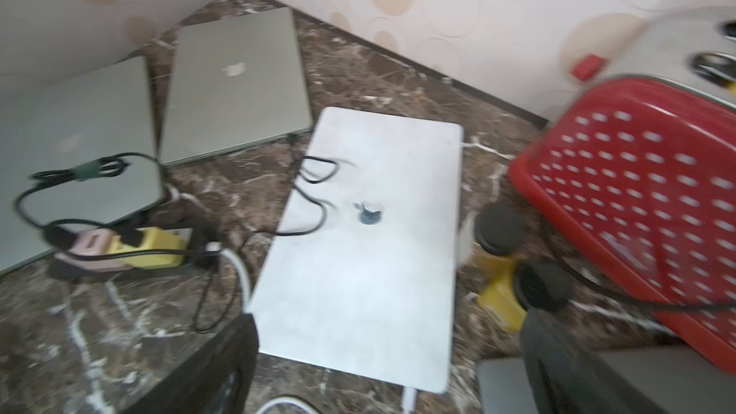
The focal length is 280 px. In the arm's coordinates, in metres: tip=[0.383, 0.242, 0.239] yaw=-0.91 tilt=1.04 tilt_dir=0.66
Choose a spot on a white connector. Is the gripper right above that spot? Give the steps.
White connector: pixel (408, 394)
Going straight down, the gripper lands at: (390, 350)
Error right in the picture ≈ 0.017 m
Error up in the picture ≈ -0.033 m
Picture right, in the arm's axes = (cos(yaw), sin(yaw)) = (cos(-0.91), sin(-0.91)) = (0.614, -0.790)
Picture up, in the arm's axes = (-sin(yaw), cos(yaw)) = (0.790, 0.614)
Move = error right × picture right + error up × picture up = 0.017 × (0.614, -0.790) + (-0.033) × (0.790, 0.614) = (-0.016, -0.034) m
New position = tip + move = (0.383, 0.242) + (-0.016, -0.034) = (0.367, 0.208) m
Distance to move = √((-0.016)² + (-0.034)²) = 0.038 m
Lined up (within 0.02 m)? 0.038 ≥ 0.02, so no
